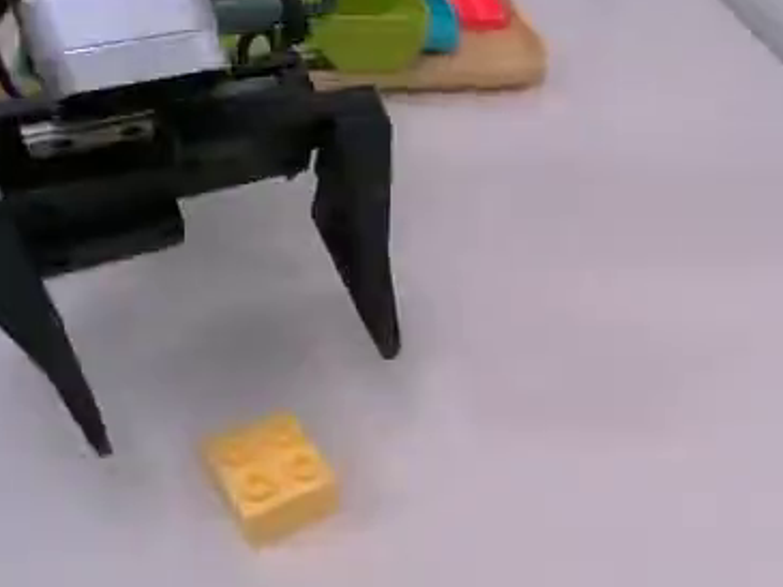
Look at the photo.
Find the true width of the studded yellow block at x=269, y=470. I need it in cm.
3.3 centimetres

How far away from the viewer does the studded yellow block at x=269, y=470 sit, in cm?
27.8 centimetres

